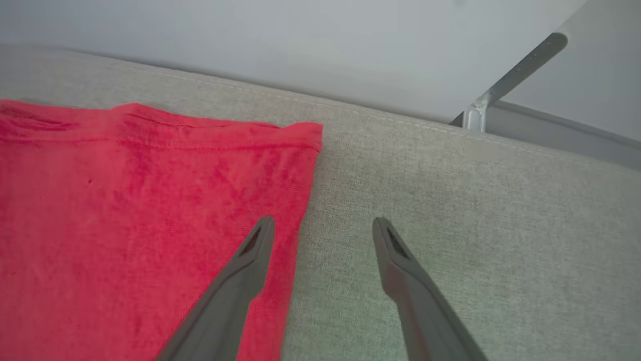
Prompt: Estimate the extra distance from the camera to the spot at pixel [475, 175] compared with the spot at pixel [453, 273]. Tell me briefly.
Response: 22 millimeters more distance.

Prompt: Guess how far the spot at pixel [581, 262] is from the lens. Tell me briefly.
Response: It's 140 millimeters away.

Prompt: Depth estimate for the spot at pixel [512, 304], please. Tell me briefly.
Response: It's about 133 millimeters away.

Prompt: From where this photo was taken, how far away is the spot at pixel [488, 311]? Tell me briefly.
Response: Roughly 132 millimeters from the viewpoint.

